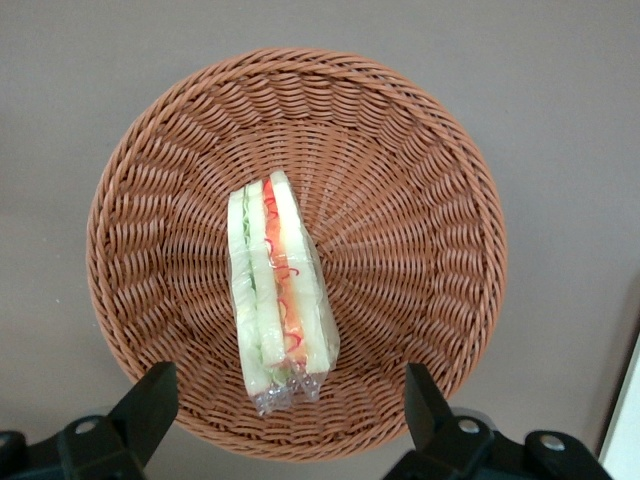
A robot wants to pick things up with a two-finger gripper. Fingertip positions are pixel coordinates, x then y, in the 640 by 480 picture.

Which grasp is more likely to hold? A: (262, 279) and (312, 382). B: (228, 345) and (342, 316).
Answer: B

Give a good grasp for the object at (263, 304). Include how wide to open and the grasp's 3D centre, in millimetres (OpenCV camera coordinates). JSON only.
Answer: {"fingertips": [[230, 337], [335, 295]], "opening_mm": 68, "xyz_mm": [-24, 42, 229]}

